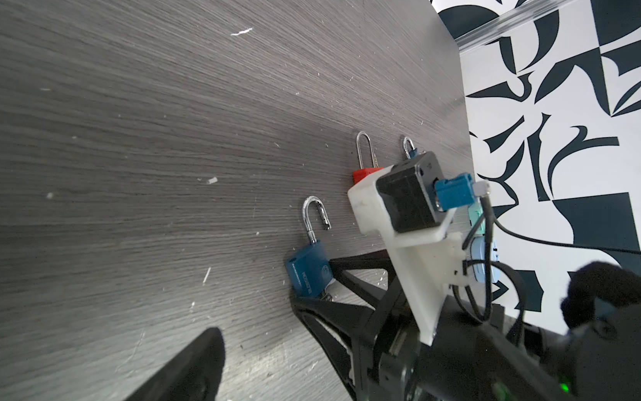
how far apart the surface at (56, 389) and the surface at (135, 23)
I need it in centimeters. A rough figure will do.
roughly 18 centimeters
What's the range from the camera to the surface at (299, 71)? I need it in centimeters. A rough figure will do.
Approximately 25 centimeters.
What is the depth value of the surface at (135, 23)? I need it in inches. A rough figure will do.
6 inches, roughly.
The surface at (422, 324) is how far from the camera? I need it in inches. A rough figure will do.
5 inches from the camera.
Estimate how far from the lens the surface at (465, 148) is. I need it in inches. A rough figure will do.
It's 25 inches away.
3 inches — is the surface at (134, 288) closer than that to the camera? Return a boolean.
False
